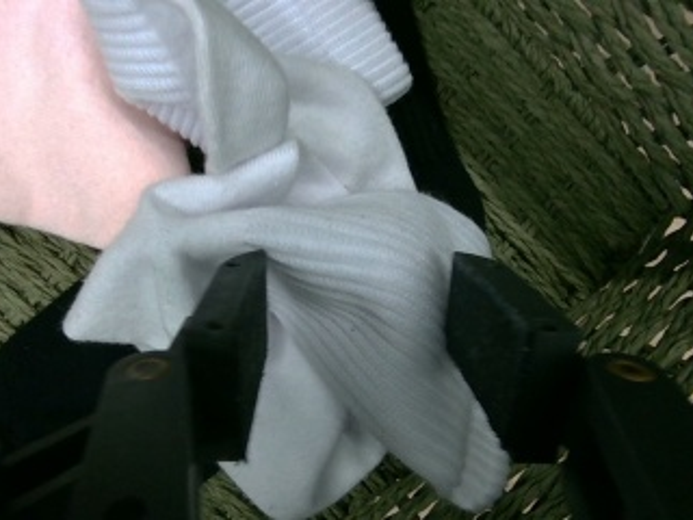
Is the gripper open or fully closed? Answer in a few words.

Open

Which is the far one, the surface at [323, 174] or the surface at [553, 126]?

The surface at [553, 126]

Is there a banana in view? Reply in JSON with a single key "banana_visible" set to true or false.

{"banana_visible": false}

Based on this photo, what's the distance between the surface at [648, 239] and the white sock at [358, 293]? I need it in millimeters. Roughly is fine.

126 millimeters

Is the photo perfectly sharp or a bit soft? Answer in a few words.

A bit soft

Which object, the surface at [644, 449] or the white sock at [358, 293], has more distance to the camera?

The white sock at [358, 293]

